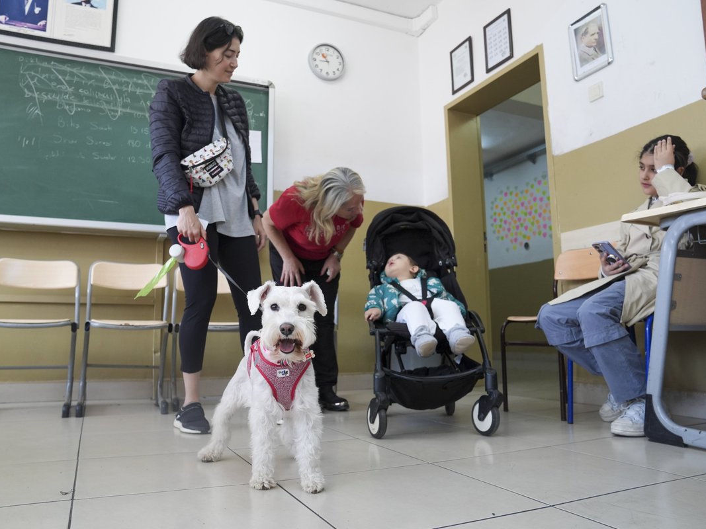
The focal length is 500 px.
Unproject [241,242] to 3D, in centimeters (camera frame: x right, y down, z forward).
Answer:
(-51, -10, 227)

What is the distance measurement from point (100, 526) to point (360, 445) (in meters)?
1.08

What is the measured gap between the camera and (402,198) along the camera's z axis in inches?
179

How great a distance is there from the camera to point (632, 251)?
2.44m

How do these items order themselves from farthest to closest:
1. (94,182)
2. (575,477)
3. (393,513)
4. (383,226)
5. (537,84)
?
(537,84) > (94,182) > (383,226) > (575,477) > (393,513)

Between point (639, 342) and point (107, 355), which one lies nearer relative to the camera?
point (639, 342)

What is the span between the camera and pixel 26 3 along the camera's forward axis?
345cm

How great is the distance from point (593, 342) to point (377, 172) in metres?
2.72

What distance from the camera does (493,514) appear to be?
1242 mm

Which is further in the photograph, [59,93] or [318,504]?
[59,93]

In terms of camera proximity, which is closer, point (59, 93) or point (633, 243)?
point (633, 243)

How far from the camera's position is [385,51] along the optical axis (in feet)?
15.4

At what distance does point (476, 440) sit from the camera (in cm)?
210

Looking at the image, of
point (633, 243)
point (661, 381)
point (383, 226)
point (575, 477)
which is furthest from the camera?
point (383, 226)

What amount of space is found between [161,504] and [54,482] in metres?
0.45

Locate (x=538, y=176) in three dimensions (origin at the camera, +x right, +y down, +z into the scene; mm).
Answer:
(2542, -1206, 6936)

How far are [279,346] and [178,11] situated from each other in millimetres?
3512

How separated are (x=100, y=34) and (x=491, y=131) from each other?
489 centimetres

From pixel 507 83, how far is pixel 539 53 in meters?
0.42

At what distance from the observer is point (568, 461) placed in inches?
68.7

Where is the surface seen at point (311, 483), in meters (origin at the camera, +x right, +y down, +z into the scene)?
(-0.12, 0.62, 1.42)

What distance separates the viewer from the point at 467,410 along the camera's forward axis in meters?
2.93

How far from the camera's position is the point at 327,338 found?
2895 millimetres
